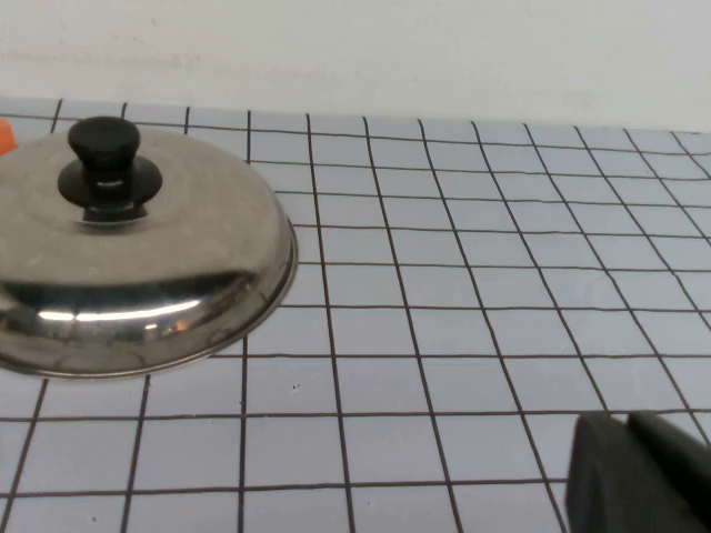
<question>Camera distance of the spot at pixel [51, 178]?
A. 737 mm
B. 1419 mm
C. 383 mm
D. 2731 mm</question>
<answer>C. 383 mm</answer>
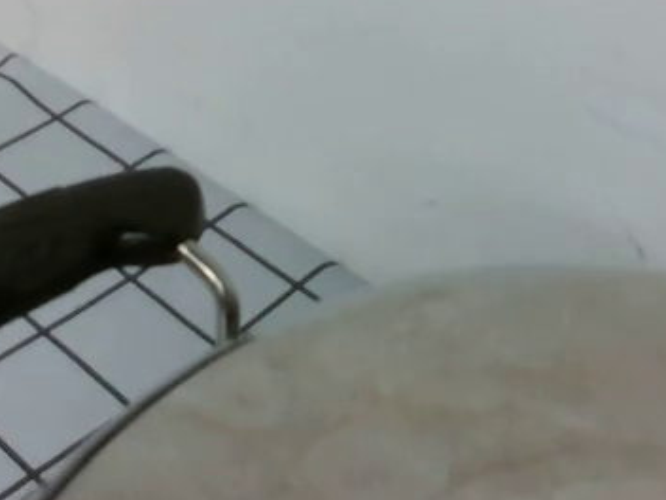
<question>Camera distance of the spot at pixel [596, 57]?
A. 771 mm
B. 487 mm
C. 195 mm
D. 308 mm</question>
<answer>D. 308 mm</answer>
